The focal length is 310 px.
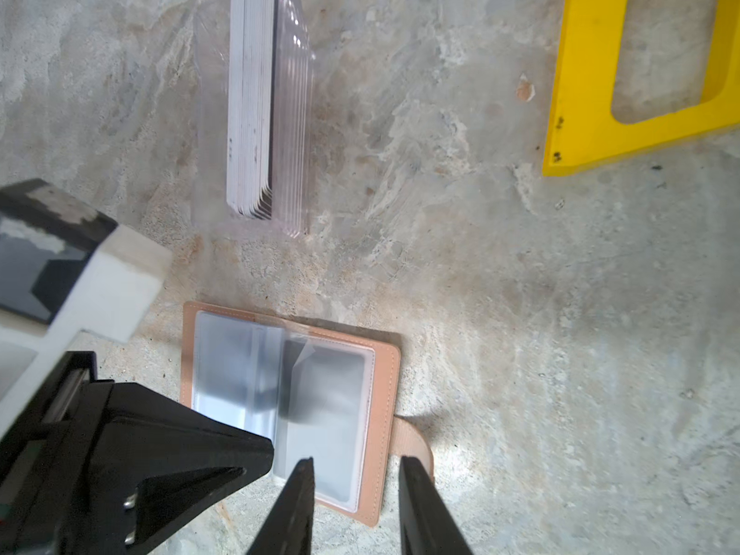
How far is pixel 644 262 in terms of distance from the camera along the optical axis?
0.146 m

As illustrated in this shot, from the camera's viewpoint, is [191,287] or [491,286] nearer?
[491,286]

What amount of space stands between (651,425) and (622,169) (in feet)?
0.361

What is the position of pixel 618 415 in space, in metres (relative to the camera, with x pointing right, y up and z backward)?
(0.117, -0.061, -0.148)

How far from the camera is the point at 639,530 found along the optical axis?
0.476 feet

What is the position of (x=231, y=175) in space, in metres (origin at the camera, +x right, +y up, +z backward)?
(-0.057, 0.039, -0.128)

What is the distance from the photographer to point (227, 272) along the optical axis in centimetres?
21.8

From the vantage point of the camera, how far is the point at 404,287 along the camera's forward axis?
0.179 m

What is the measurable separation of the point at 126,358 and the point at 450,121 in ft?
0.972

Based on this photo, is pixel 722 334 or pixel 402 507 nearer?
pixel 402 507

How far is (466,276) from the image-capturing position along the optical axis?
0.168 m

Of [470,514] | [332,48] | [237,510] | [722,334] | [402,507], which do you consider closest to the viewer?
[402,507]

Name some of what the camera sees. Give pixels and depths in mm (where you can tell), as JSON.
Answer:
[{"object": "clear stand", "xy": [300, 144]}, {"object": "card holder", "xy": [388, 384], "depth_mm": 177}, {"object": "credit cards", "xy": [250, 111], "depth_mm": 126}]

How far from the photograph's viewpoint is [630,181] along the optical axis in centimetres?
14.8

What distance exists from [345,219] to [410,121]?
6.1cm

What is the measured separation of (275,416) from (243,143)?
159 mm

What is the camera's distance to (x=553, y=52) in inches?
6.16

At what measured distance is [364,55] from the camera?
185 millimetres
